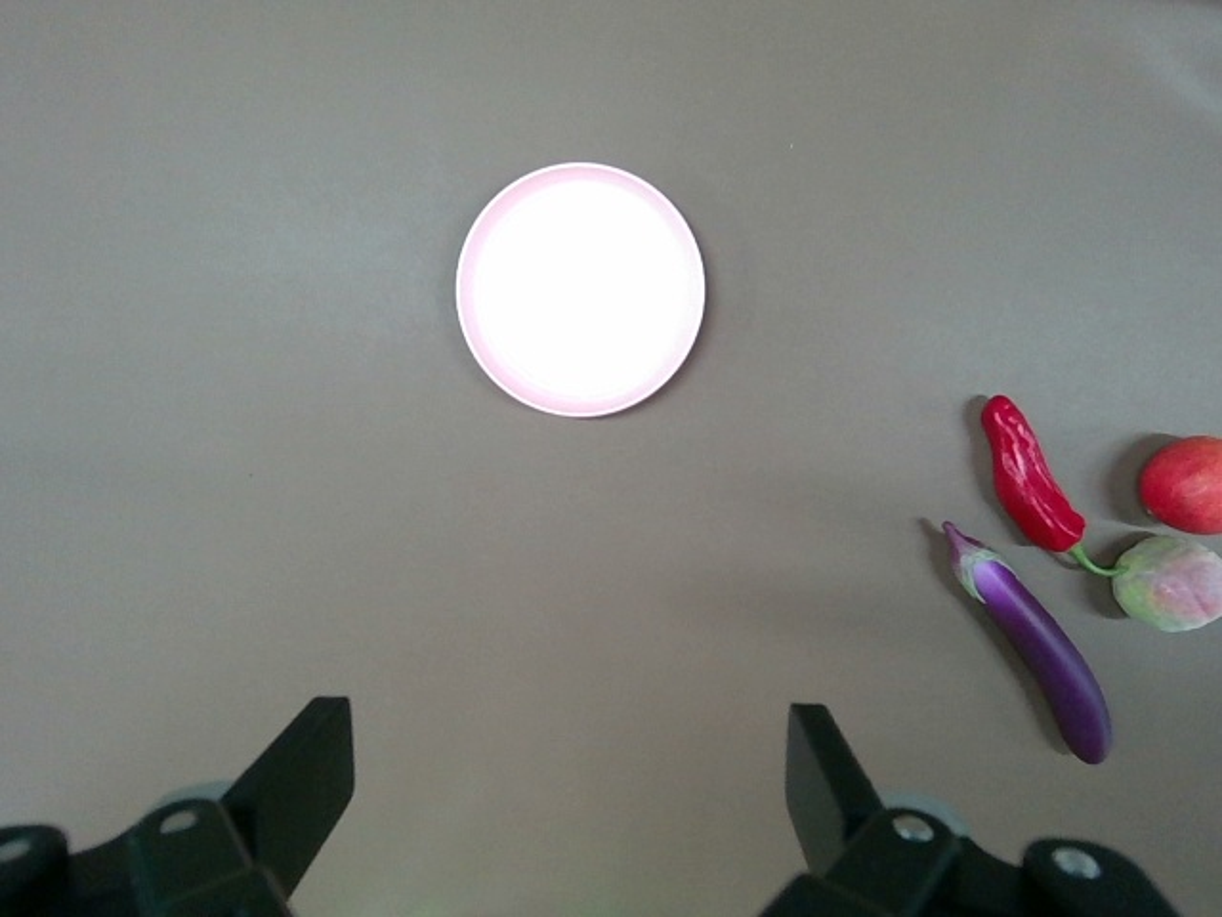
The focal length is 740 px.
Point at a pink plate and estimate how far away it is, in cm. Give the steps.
Pixel: (579, 262)
Endpoints: (580, 163), (580, 415)
Span in pixels = 415 - 163 = 252 px
Real span: about 19.9 cm
Depth = focal length * real span / span in pixels = 740 * 19.9 / 252 = 58.4 cm
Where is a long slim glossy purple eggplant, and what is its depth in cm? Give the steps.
Pixel: (1054, 660)
Endpoints: (968, 537), (1108, 751)
Span in pixels = sqrt((1108 - 968)^2 + (751 - 537)^2) = 256 px
Real span: about 21.9 cm
Depth = focal length * real span / span in pixels = 740 * 21.9 / 256 = 63.3 cm
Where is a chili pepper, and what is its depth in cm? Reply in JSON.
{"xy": [1033, 497], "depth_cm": 58.5}
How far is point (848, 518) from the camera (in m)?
0.628
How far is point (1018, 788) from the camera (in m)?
0.654
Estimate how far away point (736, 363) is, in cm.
61.4
